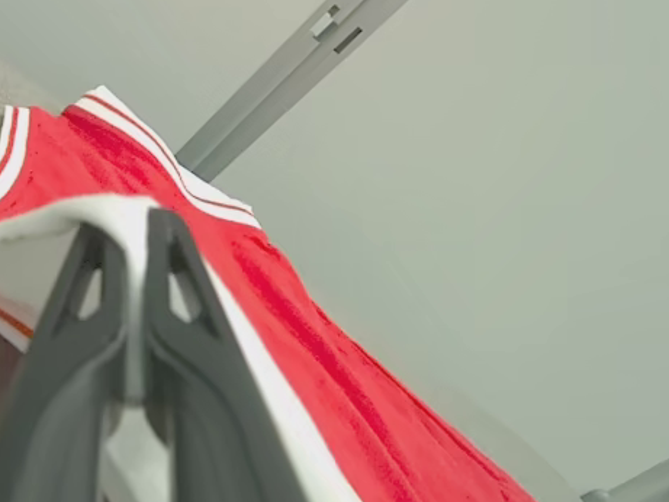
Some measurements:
Estimate the true distance between point 637,453 and point 227,171. Give it in mm. Reply in plain English. I'd say 859 mm.
Work out how far point 398,435 is from the camera's viewpoint. Give it in mm. Reply in plain English. Maybe 439 mm.
Need depth of point 637,453 from the camera. Give it in mm. Reply in plain English. Its depth is about 1316 mm.
Let me know the depth of point 589,372. Give it in mm. Reply in plain English. 1169 mm or so.
What is the direct line distance between point 234,102 and point 277,112 in mm? Reply in plain English. Somewhere around 52 mm.
